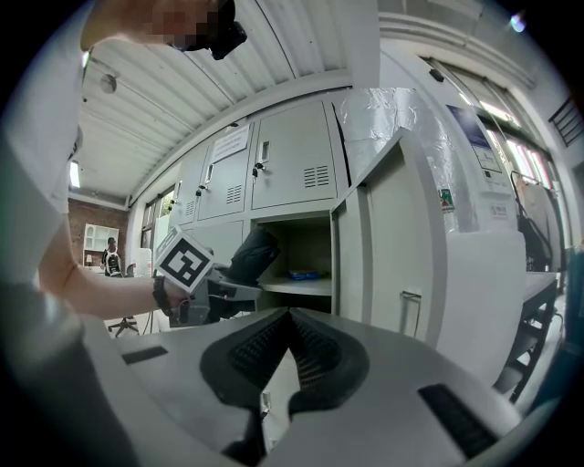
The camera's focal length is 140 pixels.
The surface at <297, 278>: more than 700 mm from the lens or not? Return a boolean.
False
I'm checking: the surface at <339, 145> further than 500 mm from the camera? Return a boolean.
False
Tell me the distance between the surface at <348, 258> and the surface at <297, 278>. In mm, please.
approx 281 mm
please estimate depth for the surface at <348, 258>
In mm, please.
270 mm.
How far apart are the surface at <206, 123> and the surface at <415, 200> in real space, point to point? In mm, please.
Just about 2127 mm.
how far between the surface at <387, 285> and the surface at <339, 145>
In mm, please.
382 mm or so.
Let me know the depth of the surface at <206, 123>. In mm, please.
Looks like 1255 mm.
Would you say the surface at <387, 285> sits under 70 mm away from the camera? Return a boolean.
False
